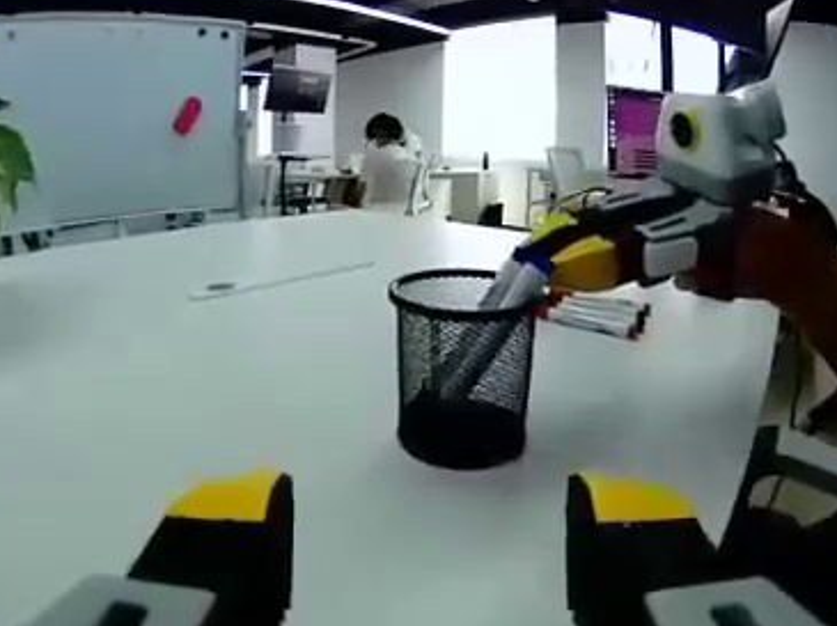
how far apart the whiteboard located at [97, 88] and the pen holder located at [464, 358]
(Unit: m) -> Approx. 1.353m.
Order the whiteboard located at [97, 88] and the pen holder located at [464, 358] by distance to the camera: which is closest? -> The pen holder.
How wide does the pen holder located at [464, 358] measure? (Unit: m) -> Approx. 0.076m.
